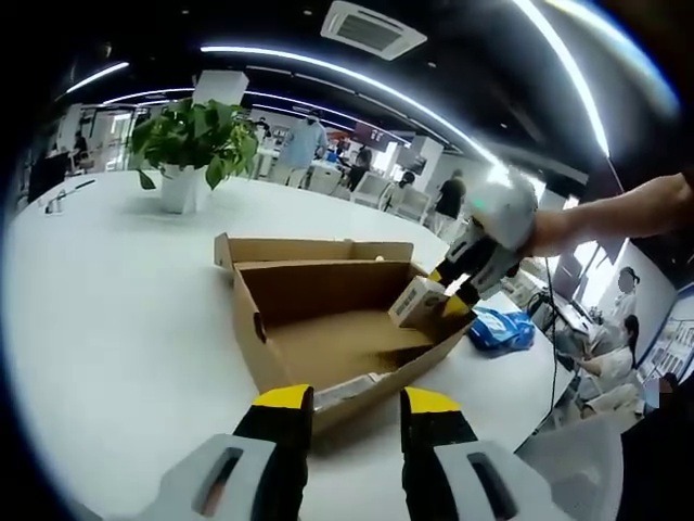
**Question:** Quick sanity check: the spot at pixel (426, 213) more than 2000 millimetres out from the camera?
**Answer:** Yes

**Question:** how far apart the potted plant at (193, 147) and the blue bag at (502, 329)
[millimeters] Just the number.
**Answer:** 757

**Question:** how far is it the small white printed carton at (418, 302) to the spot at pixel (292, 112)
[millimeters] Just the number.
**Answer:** 6241

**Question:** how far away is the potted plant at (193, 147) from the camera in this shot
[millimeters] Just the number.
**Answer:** 314

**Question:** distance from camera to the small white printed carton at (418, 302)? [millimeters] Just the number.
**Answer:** 262

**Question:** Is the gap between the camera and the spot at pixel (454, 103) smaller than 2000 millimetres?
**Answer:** No

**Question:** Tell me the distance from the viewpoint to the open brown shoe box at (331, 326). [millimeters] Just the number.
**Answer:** 314

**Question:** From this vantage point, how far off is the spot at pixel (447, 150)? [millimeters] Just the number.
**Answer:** 4822

